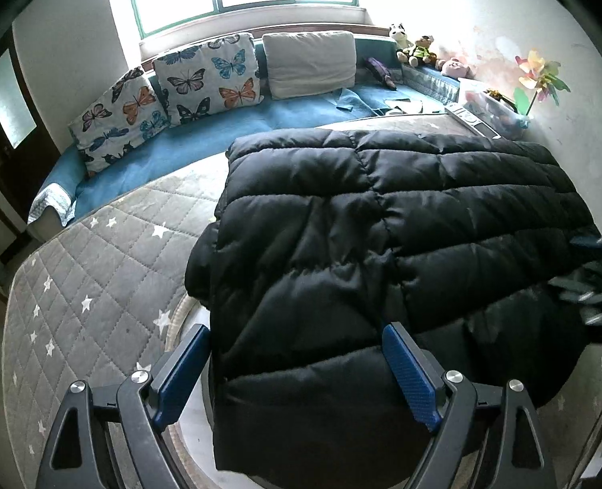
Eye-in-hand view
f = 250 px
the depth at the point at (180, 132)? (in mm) ~1158mm
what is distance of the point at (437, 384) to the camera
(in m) ~0.07m
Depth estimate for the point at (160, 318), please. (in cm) ~21cm
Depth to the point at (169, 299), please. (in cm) ~23cm
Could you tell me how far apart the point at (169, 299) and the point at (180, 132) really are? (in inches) ~50in
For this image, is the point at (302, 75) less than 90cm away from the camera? nope
